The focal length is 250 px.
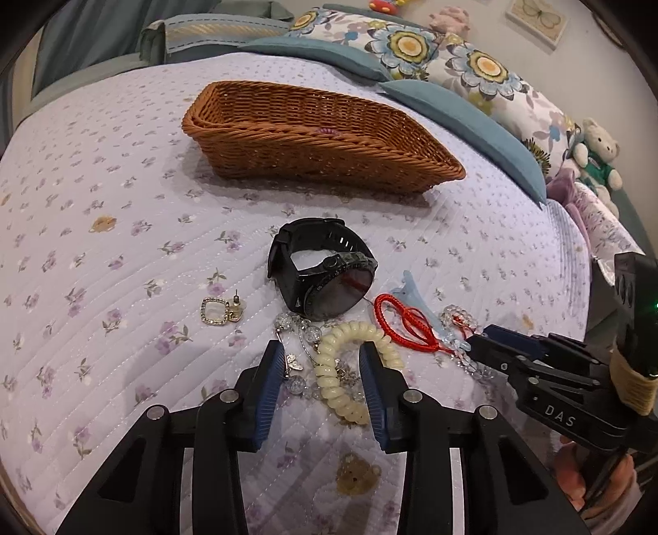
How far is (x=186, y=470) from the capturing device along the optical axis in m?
0.075

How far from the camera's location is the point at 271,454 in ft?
0.308

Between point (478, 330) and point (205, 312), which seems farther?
point (478, 330)

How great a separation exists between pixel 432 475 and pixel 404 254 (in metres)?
0.187

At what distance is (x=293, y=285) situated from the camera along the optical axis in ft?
0.416

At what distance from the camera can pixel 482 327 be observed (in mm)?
182

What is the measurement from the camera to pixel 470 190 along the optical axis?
373 millimetres

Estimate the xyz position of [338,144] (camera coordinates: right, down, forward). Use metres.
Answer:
(0.011, -0.105, 0.175)

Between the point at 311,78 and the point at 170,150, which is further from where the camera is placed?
the point at 311,78

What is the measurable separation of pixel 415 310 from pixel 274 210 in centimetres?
13.1

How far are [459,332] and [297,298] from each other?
0.128m

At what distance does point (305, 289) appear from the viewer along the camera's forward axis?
126mm

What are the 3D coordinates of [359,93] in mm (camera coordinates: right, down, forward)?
(102, -545, 584)

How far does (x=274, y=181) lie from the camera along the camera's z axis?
0.219 meters

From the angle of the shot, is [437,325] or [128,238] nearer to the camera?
[128,238]

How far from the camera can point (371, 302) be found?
16.7 centimetres

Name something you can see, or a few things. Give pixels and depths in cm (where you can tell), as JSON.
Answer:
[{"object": "brown wicker basket", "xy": [313, 136], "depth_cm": 17.0}, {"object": "cream spiral hair tie", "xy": [354, 362]}]

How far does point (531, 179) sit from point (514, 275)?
1.810 ft
